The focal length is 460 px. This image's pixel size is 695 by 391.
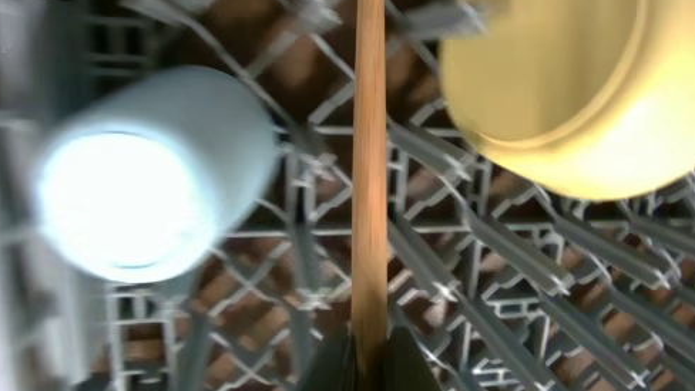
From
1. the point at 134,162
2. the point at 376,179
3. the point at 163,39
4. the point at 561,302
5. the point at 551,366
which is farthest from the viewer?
the point at 551,366

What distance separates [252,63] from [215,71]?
0.077ft

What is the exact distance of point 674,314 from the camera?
0.310m

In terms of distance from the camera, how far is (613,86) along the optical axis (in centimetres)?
13.7

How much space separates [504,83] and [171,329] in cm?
20.9

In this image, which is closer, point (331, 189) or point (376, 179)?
point (376, 179)

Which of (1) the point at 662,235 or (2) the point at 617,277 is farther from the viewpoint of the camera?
(2) the point at 617,277

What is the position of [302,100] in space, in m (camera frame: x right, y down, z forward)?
(-0.023, -0.050, 0.241)

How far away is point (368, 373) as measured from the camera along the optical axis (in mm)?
85

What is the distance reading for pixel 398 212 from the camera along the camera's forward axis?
0.253m

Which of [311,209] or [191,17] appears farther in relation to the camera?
[311,209]

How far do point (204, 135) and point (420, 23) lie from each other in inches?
4.15

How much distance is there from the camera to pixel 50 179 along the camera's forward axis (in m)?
0.136

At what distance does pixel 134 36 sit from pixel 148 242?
11.6cm

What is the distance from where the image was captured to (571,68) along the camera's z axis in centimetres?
14.7

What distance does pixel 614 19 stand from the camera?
0.443 feet

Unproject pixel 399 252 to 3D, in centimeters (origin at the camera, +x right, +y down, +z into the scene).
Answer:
(2.6, 2.8, 22.7)

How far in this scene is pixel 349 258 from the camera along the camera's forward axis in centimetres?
25.8

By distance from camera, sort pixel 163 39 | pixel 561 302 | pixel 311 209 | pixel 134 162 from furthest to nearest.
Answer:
pixel 561 302
pixel 311 209
pixel 163 39
pixel 134 162

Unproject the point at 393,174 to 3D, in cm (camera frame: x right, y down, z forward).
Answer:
(2.5, -1.2, 25.0)

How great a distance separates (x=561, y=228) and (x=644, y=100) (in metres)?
0.145

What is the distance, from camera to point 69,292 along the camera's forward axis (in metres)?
0.194

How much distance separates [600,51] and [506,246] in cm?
11.5
